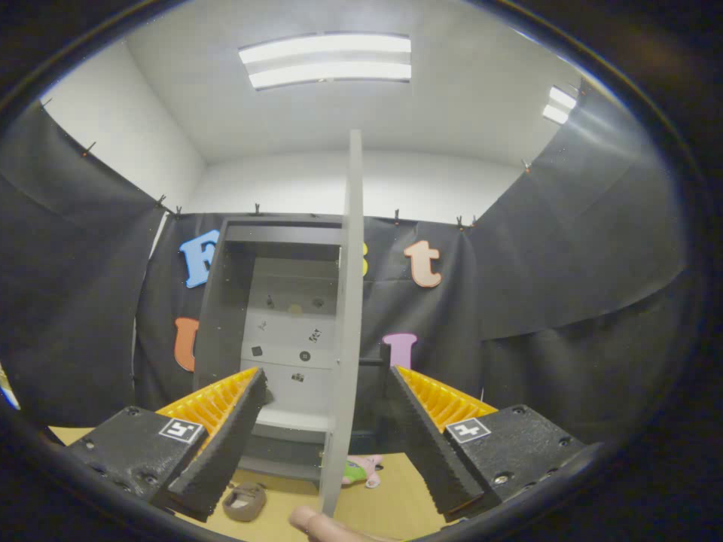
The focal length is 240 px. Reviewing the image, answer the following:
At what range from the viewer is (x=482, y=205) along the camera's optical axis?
6.963 ft

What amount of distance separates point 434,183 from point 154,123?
9.289 feet

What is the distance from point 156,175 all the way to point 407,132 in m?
2.50

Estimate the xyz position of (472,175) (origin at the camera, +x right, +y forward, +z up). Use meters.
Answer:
(1.282, 2.288, 1.203)

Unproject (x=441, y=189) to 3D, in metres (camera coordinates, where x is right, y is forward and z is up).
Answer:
(0.818, 2.177, 0.911)

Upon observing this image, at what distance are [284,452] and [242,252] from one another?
0.84 m

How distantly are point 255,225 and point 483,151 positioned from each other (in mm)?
2771

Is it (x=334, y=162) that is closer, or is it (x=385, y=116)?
(x=385, y=116)

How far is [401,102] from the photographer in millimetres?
1687

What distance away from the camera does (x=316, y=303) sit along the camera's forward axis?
0.85 metres

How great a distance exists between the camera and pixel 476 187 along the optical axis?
221.2 cm

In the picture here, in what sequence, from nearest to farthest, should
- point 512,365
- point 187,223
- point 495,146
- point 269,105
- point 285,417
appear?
1. point 285,417
2. point 512,365
3. point 187,223
4. point 269,105
5. point 495,146

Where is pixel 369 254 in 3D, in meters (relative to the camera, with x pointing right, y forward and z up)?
(0.041, 1.212, 0.097)

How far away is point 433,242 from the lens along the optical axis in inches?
49.17

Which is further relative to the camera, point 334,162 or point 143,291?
point 334,162

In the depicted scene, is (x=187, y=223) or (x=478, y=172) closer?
(x=187, y=223)

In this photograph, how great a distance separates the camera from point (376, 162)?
7.523 ft

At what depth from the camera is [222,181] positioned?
2.14 meters

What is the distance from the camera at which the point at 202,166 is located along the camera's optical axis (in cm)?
210.6

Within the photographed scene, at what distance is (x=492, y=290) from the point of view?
101.1 cm

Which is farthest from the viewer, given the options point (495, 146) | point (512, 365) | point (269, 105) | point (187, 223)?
point (495, 146)

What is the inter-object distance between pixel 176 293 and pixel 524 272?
1645mm

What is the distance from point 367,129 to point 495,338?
92.13 inches
